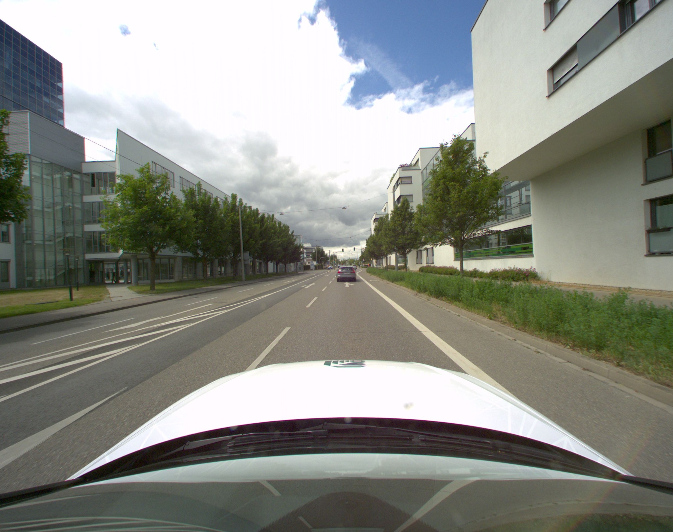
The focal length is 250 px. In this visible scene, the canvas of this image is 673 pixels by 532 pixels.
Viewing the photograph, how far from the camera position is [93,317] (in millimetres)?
10633

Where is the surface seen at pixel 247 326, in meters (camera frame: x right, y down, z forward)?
(-2.46, 1.60, 6.59)

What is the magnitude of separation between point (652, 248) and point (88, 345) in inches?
743

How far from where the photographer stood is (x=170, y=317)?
8601mm

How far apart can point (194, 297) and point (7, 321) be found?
7307 mm

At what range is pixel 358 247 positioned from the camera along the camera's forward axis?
7413cm

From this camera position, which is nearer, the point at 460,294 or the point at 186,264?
the point at 460,294

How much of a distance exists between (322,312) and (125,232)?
18.4m

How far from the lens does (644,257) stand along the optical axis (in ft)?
34.1

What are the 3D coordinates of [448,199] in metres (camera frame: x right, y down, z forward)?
(4.28, -2.59, 10.10)

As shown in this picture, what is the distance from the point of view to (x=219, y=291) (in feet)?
65.2

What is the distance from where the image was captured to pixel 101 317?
34.0ft

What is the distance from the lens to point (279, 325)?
21.3ft

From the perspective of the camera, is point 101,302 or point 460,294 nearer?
point 460,294

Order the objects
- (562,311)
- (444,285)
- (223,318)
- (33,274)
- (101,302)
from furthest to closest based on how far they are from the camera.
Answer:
(33,274)
(101,302)
(444,285)
(223,318)
(562,311)

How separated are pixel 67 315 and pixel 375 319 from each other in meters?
12.8

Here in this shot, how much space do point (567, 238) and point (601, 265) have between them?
2356 millimetres

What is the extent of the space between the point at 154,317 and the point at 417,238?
1887 centimetres

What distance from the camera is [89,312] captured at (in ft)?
36.3

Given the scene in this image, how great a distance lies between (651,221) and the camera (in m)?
10.3

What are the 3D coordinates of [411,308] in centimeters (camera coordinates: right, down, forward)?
(233, 144, 836)

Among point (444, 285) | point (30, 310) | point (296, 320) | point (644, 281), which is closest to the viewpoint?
point (296, 320)

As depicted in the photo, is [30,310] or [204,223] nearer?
[30,310]
